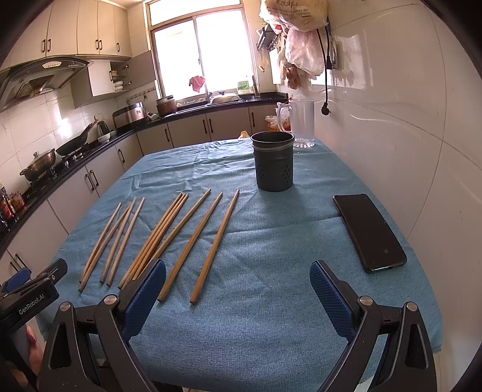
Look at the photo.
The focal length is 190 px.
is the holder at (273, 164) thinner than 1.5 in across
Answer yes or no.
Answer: no
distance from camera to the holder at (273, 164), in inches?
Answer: It's about 12.4 in away.
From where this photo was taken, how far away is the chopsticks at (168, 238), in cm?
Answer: Its depth is about 27.3 cm.
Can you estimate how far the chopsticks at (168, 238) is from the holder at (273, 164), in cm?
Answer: Approximately 21.6 cm.
